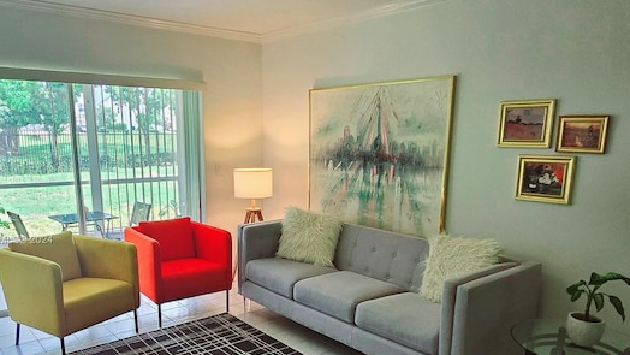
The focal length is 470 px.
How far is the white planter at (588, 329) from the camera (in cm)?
236.5
